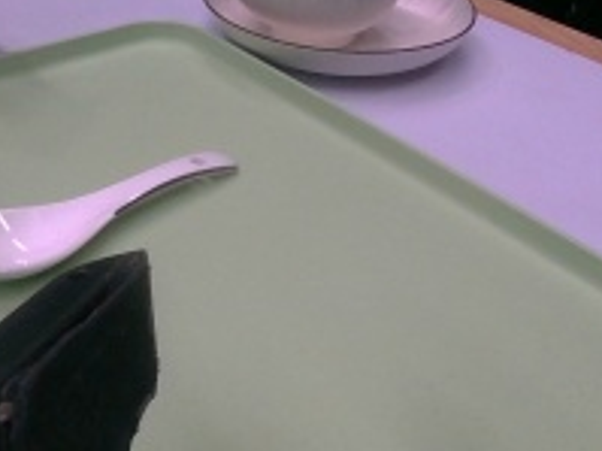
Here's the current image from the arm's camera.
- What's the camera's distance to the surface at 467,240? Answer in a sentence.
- That's 29.0 centimetres.
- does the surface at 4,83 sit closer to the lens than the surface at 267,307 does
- nope
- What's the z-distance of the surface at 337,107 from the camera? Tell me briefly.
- Roughly 35.6 centimetres.
